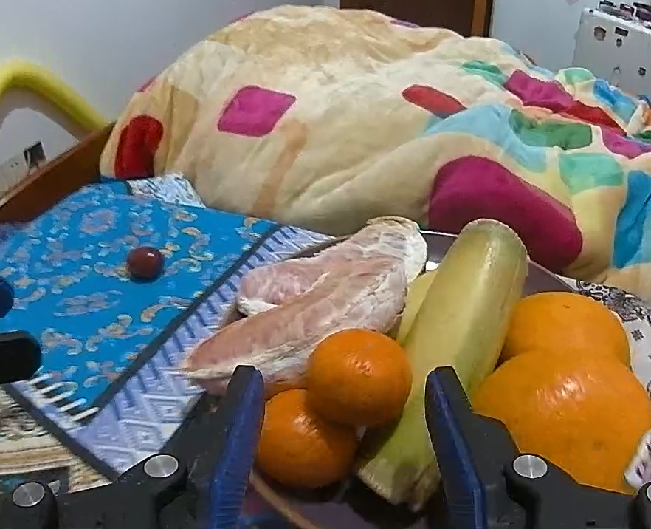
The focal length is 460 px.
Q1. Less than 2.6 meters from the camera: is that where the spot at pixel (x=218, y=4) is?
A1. Yes

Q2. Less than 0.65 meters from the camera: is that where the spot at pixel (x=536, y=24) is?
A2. No

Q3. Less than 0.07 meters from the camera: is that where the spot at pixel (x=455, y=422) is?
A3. No

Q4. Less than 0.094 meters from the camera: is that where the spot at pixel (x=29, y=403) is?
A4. No

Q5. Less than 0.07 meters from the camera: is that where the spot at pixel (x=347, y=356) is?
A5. No

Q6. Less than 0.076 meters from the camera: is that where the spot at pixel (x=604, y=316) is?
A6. No

